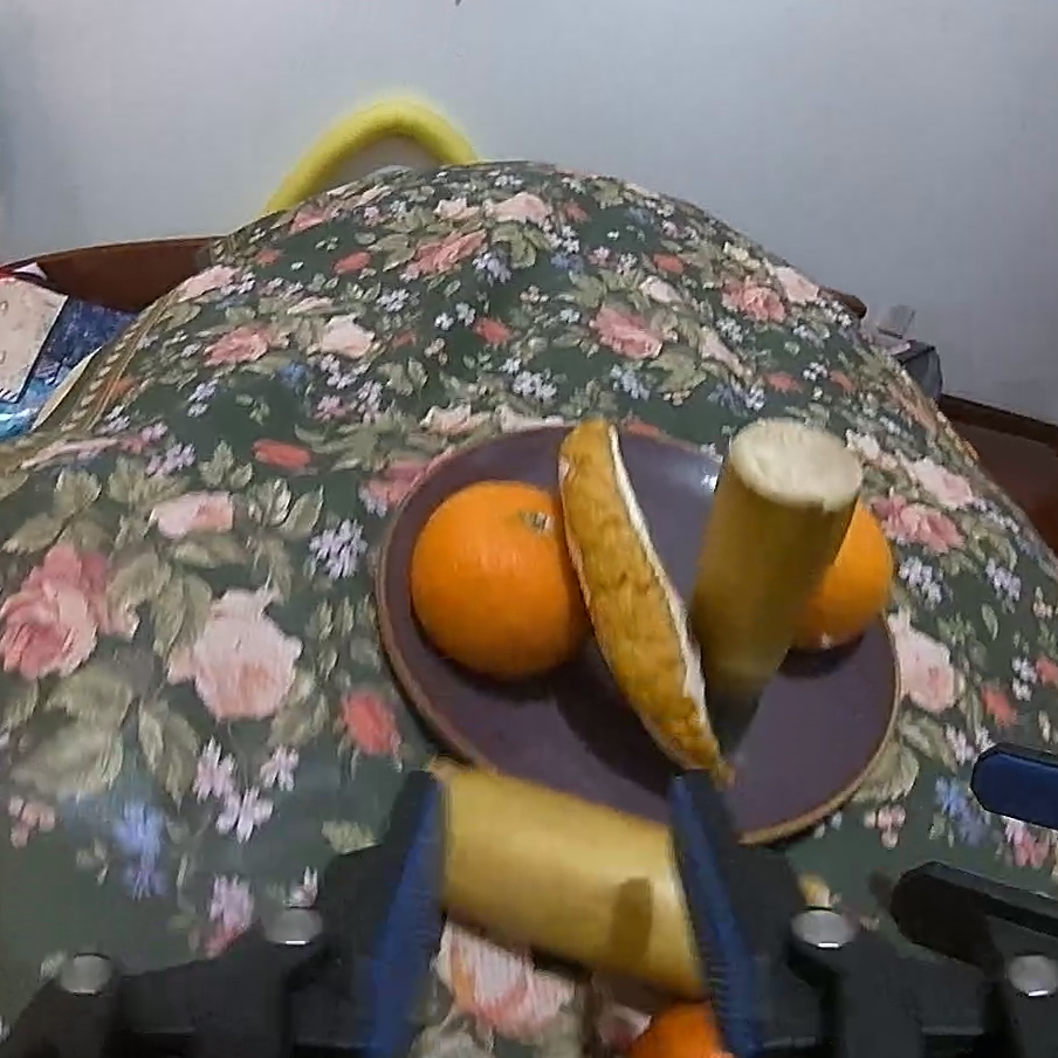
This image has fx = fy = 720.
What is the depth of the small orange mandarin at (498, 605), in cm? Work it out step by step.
Real size ≈ 6.1 cm
Edge pixels: (468, 486), (517, 679)
Size in pixels = √((517 − 468)² + (679 − 486)²) = 199 px
Depth = focal length × real size ÷ size in pixels = 720 × 6.1 ÷ 199 = 22.1 cm
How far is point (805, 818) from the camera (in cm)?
20.3
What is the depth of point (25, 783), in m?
0.15
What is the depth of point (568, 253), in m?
0.50
